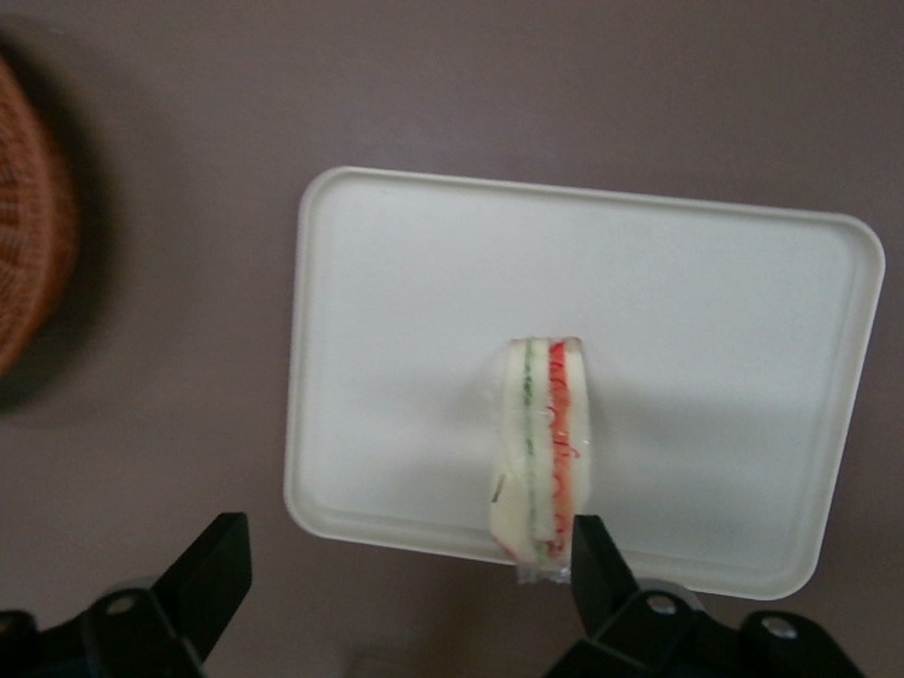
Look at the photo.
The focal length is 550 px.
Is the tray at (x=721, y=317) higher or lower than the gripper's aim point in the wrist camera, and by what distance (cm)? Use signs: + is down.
-3.8
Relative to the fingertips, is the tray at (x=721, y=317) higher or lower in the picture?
higher
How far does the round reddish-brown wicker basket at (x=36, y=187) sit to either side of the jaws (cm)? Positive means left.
24.4
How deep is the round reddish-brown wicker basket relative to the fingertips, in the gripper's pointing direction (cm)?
19.4
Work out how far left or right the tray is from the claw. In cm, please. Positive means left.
-19.0
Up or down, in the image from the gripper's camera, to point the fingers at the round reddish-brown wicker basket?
up
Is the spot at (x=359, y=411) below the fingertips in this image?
no
